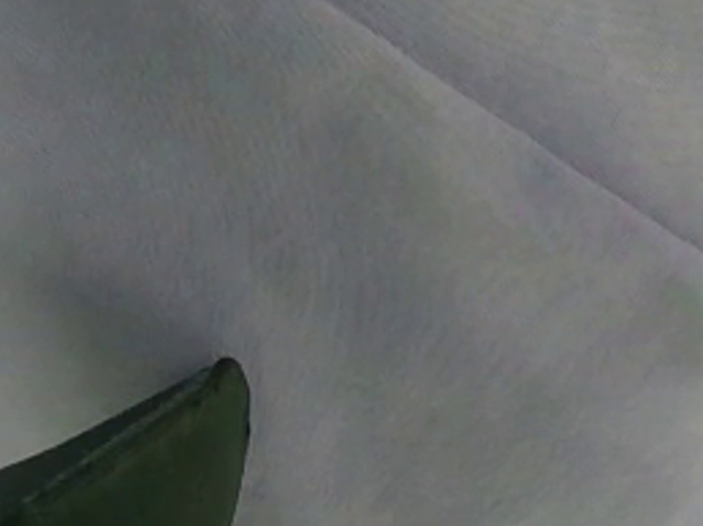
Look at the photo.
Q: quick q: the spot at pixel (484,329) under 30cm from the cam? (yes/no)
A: yes
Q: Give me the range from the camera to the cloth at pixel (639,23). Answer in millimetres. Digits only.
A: 152
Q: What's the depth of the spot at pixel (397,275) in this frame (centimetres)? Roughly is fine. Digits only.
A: 16
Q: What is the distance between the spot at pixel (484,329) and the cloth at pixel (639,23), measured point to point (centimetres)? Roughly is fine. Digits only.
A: 5
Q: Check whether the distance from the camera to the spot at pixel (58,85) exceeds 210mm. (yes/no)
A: no
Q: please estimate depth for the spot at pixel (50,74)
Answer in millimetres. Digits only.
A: 141
